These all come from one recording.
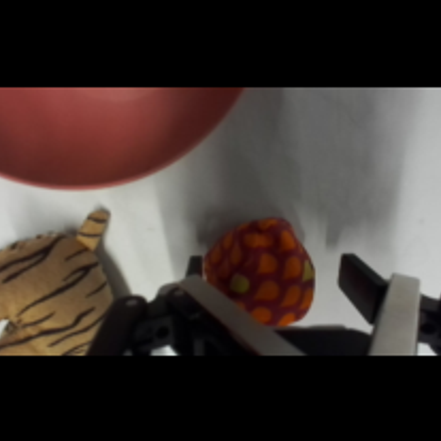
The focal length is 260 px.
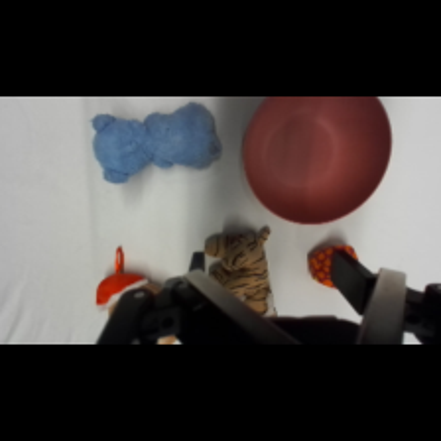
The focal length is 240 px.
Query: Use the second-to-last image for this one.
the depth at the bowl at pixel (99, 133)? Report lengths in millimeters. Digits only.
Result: 135
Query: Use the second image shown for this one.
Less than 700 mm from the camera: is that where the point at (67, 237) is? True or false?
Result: true
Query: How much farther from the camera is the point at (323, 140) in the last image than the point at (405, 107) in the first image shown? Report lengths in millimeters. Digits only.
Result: 184
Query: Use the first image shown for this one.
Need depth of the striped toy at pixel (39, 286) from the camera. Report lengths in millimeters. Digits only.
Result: 136
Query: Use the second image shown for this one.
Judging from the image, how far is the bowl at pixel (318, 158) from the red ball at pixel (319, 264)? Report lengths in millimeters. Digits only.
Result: 150
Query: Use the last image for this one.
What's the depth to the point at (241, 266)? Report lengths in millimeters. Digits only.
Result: 311
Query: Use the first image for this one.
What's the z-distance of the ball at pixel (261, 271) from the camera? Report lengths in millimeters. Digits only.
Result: 128
